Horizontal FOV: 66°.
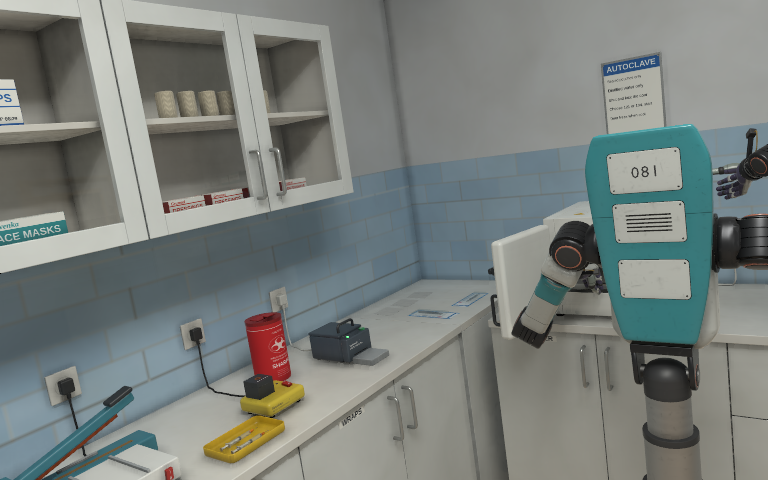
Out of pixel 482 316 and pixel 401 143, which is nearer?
pixel 482 316

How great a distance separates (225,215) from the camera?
5.566 feet

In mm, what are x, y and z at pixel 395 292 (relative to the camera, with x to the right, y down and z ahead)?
(57, 261, 2925)

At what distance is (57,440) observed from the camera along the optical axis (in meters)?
1.612

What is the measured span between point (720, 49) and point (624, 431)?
4.663ft

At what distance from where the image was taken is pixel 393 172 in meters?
2.940

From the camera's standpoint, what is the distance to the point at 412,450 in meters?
2.001

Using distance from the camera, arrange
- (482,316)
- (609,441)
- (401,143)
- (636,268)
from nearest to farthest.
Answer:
(636,268) < (609,441) < (482,316) < (401,143)

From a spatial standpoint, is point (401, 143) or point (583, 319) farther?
point (401, 143)

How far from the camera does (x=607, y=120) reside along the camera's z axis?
2.416 m

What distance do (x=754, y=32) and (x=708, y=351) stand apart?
1.143 metres

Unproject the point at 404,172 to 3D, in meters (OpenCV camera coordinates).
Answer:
(0.105, -0.346, 3.019)

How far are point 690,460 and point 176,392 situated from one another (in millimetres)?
1487

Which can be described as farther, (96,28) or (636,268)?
(96,28)

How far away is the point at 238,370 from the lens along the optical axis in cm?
211.4

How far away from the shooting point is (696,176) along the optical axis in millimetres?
1191

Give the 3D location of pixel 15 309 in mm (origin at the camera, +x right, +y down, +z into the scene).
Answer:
(-961, 181, 1536)

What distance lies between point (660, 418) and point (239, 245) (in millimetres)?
1455

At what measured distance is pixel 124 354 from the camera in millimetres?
1774

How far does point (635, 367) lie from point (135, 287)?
1.426 m

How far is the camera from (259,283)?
7.258ft

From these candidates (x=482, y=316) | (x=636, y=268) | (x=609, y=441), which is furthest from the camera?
(x=482, y=316)

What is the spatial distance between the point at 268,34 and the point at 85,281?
924 mm
